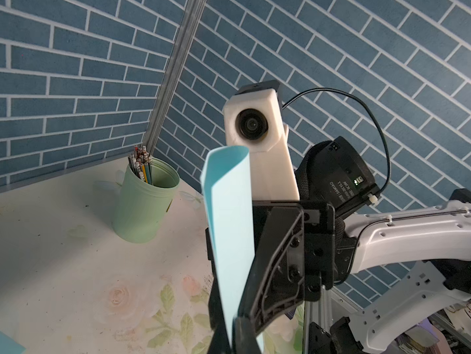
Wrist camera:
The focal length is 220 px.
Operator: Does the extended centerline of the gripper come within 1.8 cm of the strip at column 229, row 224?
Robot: no
